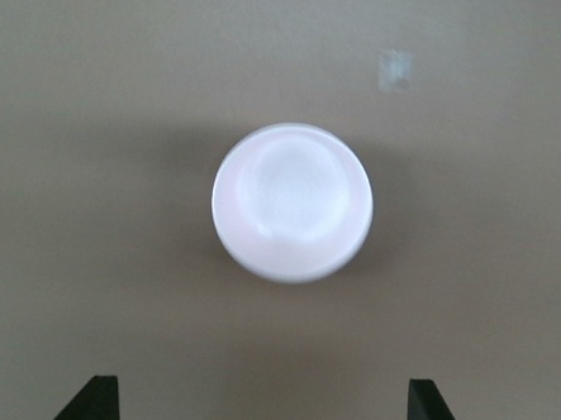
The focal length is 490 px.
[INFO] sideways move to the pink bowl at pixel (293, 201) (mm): right: 7
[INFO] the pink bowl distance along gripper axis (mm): 241
